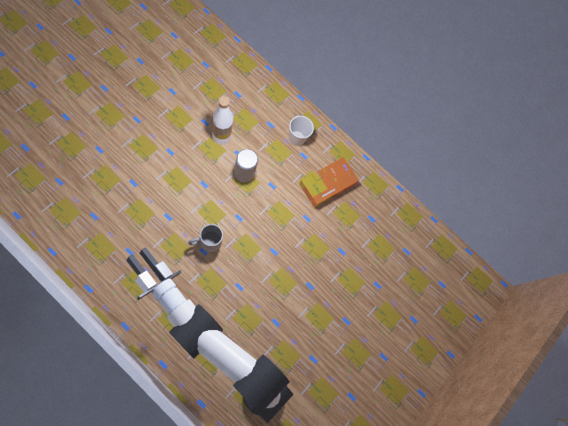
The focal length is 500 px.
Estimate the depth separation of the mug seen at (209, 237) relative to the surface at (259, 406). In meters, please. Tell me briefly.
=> Close to 0.44 m.
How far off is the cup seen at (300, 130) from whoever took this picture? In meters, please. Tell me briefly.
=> 1.65 m, roughly.
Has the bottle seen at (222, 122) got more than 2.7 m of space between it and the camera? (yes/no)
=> No
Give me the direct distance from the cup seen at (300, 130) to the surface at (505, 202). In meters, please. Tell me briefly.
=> My estimate is 1.49 m.
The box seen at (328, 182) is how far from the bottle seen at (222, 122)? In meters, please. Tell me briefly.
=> ~0.39 m
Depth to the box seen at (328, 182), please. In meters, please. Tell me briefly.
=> That's 1.59 m.
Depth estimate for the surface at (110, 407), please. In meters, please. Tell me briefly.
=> Close to 2.06 m.
